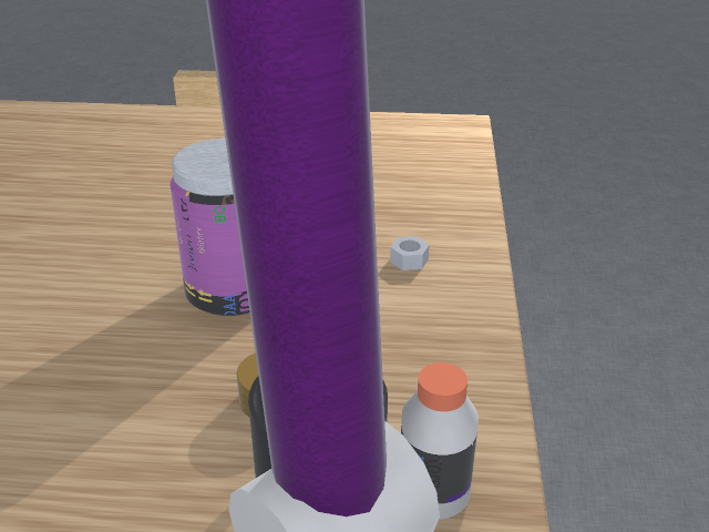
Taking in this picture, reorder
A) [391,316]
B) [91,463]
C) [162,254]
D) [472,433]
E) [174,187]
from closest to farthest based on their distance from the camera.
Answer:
[472,433] → [91,463] → [174,187] → [391,316] → [162,254]

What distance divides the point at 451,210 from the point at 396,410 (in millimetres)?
310

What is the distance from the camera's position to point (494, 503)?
55.3 centimetres

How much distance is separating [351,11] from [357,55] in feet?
0.042

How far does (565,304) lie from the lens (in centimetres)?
208.4

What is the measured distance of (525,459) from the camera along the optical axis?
0.585 metres

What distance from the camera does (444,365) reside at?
1.696 ft

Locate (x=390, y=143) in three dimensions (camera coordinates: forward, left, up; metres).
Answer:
(1.011, -0.044, 0.148)

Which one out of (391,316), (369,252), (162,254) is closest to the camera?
(369,252)

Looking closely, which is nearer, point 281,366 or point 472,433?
point 281,366

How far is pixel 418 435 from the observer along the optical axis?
0.508 meters

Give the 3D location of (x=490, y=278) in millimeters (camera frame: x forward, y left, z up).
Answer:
(771, -125, -12)

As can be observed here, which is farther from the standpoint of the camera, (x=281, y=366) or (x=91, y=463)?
(x=91, y=463)

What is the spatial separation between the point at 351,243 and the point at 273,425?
8.1cm

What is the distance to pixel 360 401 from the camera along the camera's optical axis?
11.32 inches

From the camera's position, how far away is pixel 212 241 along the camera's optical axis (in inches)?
26.54

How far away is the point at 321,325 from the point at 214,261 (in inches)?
17.01

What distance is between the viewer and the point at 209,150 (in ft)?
2.268

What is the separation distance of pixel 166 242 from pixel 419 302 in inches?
10.33

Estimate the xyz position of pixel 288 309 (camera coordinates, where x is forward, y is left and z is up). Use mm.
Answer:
(264, 21, -14)

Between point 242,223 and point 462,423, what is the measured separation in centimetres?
28.8

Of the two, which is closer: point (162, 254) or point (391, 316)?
point (391, 316)

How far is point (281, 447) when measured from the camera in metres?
0.299
